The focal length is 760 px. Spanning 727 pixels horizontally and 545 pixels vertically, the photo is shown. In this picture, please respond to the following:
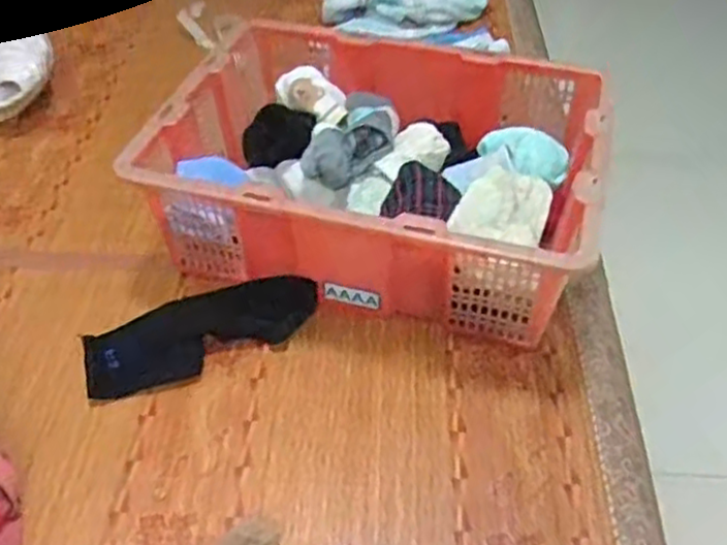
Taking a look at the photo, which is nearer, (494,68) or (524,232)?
(524,232)

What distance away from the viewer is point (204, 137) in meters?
0.859

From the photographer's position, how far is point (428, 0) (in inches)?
45.81

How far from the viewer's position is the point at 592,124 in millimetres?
787

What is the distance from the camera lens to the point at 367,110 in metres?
0.877

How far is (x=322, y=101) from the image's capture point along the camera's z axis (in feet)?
2.983

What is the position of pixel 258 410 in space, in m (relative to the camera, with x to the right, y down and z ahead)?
(-0.101, 0.132, 0.727)

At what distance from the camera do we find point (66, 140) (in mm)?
1017

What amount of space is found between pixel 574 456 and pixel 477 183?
0.282 metres

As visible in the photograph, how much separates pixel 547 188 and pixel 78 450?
0.529 m

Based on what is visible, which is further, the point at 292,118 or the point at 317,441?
the point at 292,118

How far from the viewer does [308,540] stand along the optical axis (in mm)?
644

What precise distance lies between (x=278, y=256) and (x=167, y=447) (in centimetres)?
21.4

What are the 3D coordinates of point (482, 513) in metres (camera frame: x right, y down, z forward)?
(0.103, 0.209, 0.657)

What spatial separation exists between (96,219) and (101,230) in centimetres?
2.2

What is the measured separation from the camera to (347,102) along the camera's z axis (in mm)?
929

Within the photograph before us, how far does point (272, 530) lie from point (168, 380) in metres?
0.192

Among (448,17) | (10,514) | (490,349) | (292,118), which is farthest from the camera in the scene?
(448,17)

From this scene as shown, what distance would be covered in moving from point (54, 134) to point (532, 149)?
0.633 meters

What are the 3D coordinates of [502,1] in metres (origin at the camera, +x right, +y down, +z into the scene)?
(0.226, -0.441, 1.231)

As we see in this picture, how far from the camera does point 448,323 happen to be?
782mm

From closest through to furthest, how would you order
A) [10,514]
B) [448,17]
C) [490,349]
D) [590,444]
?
1. [10,514]
2. [590,444]
3. [490,349]
4. [448,17]

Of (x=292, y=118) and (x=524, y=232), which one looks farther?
(x=292, y=118)
